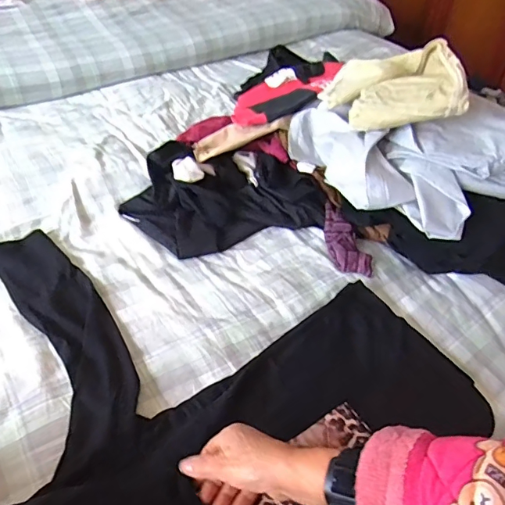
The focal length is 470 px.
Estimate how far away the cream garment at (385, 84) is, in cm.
77.3
